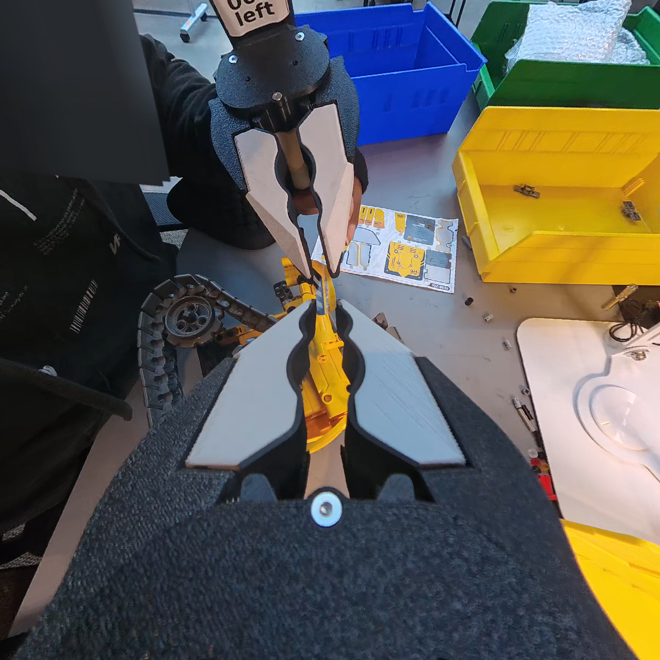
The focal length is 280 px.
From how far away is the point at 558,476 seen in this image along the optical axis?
0.27 meters

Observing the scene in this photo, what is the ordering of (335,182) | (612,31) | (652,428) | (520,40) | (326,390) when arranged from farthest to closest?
(520,40) → (612,31) → (652,428) → (326,390) → (335,182)

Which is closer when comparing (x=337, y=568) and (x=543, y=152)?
(x=337, y=568)

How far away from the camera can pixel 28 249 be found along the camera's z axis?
0.19 meters

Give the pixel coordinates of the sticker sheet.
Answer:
(400, 246)

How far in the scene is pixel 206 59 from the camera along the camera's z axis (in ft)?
6.34

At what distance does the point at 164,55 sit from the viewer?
310 mm

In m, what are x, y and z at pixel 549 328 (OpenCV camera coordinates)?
(0.263, -0.002, 0.331)

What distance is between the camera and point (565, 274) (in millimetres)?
336

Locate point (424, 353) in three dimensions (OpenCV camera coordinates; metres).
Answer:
(0.109, 0.027, 0.320)

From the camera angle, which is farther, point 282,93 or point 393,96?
point 393,96

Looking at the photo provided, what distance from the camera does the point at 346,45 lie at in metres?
0.50

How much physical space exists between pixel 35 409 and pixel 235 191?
0.32 metres

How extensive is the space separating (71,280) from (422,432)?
0.926 feet

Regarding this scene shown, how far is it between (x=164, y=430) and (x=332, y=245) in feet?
0.39

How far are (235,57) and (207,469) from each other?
23.3 centimetres

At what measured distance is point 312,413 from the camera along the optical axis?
0.18 meters

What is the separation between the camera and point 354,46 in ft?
1.65
